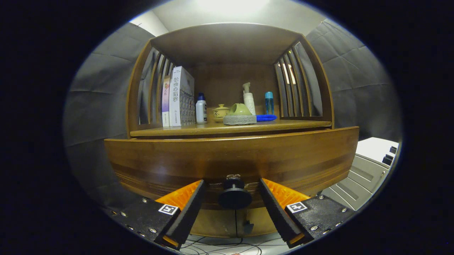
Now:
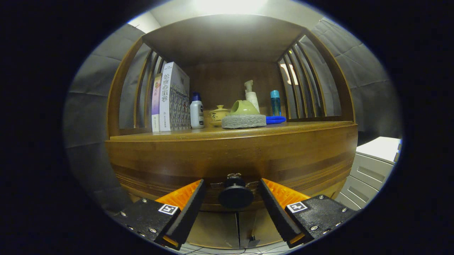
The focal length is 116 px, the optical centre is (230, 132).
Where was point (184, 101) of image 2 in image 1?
[190, 100]
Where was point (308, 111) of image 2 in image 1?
[297, 110]
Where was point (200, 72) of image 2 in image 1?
[203, 73]
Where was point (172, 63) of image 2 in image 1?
[180, 68]
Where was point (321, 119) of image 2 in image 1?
[306, 118]
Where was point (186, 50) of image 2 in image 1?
[191, 53]
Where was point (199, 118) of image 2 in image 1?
[203, 115]
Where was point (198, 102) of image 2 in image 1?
[203, 102]
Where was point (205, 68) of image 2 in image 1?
[208, 70]
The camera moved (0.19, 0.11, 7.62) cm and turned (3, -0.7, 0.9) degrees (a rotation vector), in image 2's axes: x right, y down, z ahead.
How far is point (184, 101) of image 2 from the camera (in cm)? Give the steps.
In image 1: (190, 100)
Lens distortion: too large to triangulate
Depth ≈ 38.4 cm
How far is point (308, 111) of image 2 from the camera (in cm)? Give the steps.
In image 1: (297, 110)
Lens distortion: too large to triangulate
Depth ≈ 32.8 cm
